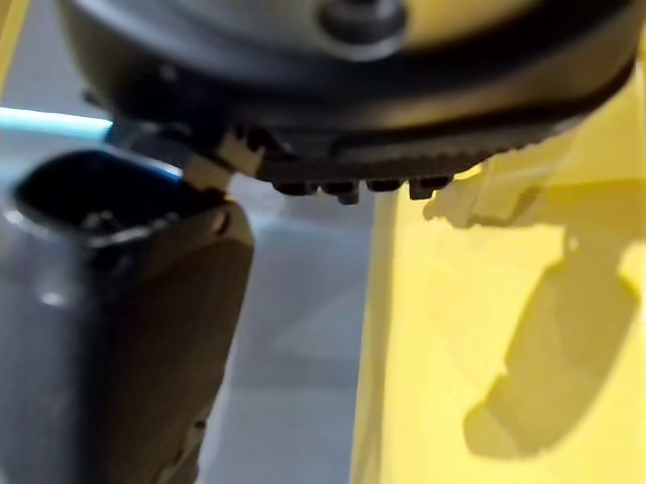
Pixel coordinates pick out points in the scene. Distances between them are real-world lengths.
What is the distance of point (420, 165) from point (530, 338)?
0.112 m

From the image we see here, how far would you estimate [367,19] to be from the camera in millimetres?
45

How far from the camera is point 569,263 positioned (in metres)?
0.124

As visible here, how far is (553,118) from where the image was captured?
5.4 centimetres

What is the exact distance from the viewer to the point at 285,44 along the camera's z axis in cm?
4.6

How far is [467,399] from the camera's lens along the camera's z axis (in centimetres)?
16.9

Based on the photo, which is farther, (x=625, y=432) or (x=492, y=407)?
(x=492, y=407)

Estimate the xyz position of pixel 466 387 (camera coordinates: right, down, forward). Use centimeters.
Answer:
(7.6, 7.7, 17.1)

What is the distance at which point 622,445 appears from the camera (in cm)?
9.6

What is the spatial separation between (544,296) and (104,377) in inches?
5.98

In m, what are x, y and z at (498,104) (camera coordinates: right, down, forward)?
(0.028, -0.024, 0.051)

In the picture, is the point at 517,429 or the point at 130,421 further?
the point at 517,429

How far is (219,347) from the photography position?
2.90 inches

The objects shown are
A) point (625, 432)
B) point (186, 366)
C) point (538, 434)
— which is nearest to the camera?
point (186, 366)

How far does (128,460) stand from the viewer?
0.059 metres

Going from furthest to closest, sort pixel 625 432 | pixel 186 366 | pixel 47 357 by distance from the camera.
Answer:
1. pixel 625 432
2. pixel 186 366
3. pixel 47 357

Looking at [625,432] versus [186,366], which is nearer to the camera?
[186,366]

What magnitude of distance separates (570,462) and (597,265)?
2.83 inches

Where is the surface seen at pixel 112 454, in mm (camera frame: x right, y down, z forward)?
(-39, 37, 54)

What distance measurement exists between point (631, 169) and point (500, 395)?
0.111m

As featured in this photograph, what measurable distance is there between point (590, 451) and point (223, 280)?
0.135 m

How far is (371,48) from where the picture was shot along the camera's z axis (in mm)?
47

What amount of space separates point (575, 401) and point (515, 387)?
2.8cm
